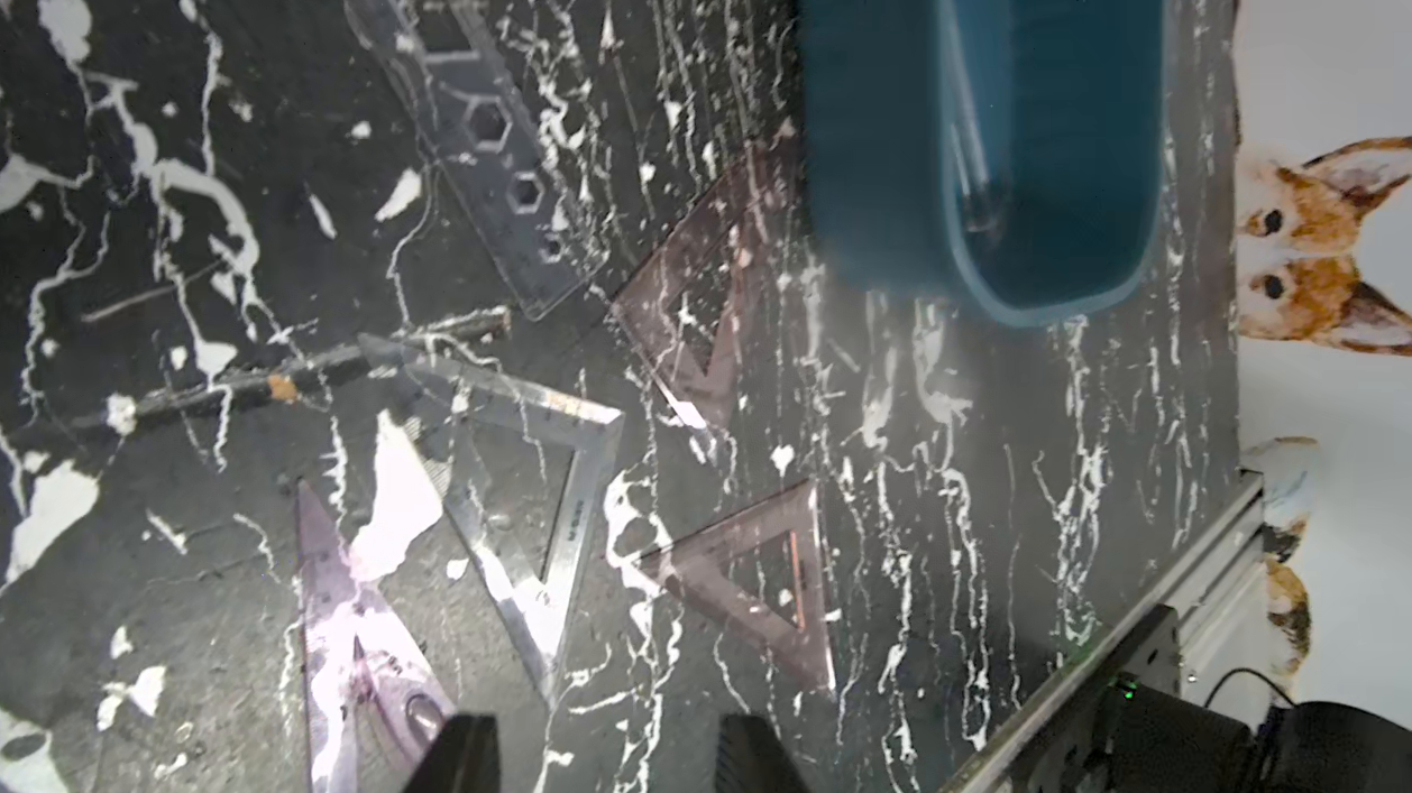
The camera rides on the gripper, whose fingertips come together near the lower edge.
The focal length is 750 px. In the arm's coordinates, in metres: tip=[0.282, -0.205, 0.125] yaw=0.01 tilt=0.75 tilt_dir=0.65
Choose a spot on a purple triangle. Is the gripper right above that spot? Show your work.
Purple triangle: at (355, 673)
Going straight down, the gripper lands at: (340, 528)
Error right in the image: about 0.003 m
Error up in the image: about -0.036 m
Image right, in the arm's axes = (cos(yaw), sin(yaw)) = (cos(0.01), sin(0.01)) = (1.000, 0.010)
Image up, in the arm's axes = (-sin(yaw), cos(yaw)) = (-0.010, 1.000)
Move = error right * image right + error up * image up = 0.003 * (1.000, 0.010) + (-0.036) * (-0.010, 1.000) = (0.003, -0.036) m
Goal = tip + move = (0.282, -0.205) + (0.003, -0.036) = (0.285, -0.241) m
Length of the move = sqrt(0.003^2 + (-0.036)^2) = 0.036 m
Lined up (within 0.02 m)? 0.036 >= 0.02, so no
